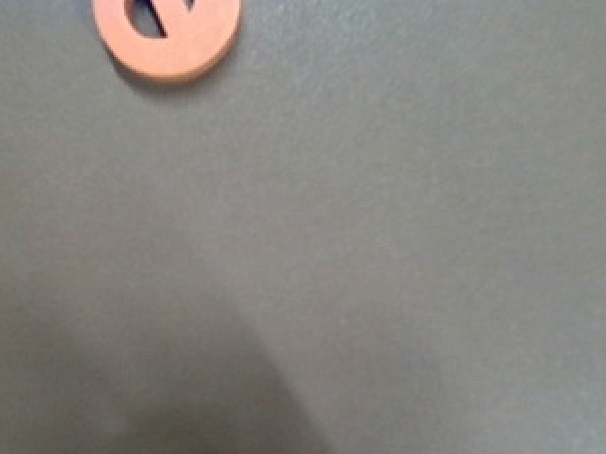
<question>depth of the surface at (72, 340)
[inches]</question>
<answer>5.6 inches</answer>
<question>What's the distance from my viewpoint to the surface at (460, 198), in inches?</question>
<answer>5.8 inches</answer>
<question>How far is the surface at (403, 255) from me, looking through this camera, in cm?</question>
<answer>14.7 centimeters</answer>
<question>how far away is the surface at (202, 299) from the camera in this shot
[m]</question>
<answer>0.144 meters</answer>
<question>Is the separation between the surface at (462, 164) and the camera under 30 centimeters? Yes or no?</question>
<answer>yes</answer>
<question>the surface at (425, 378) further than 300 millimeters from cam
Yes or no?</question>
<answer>no</answer>
